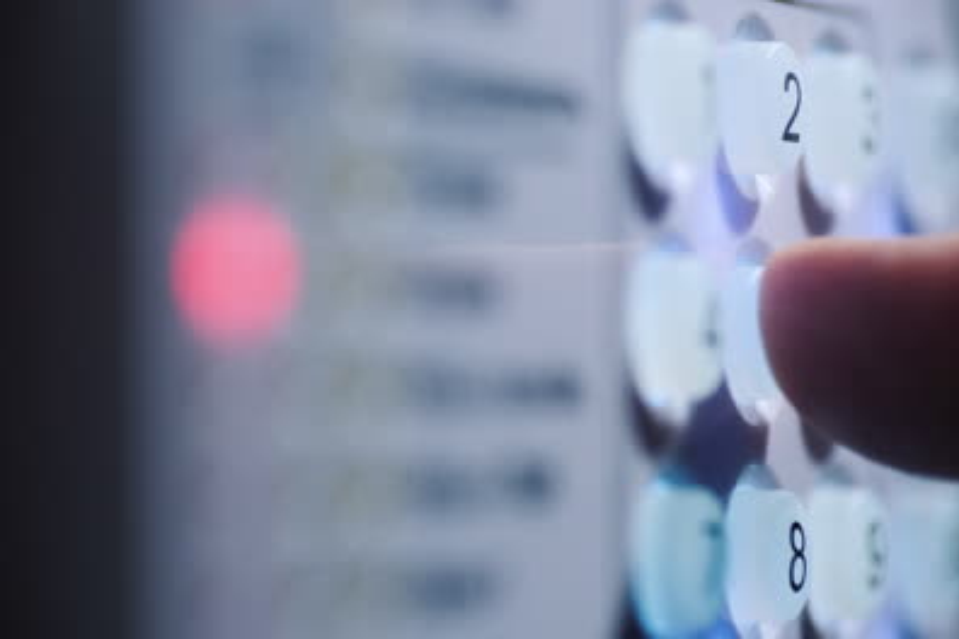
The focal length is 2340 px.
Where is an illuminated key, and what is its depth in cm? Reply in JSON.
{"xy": [672, 330], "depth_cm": 13.9}
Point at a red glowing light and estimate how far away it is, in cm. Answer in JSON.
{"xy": [236, 269], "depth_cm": 11.7}
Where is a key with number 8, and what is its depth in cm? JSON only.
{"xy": [766, 553], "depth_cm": 14.4}
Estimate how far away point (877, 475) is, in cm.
15.7
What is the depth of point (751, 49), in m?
0.15
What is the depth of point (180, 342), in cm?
11.6
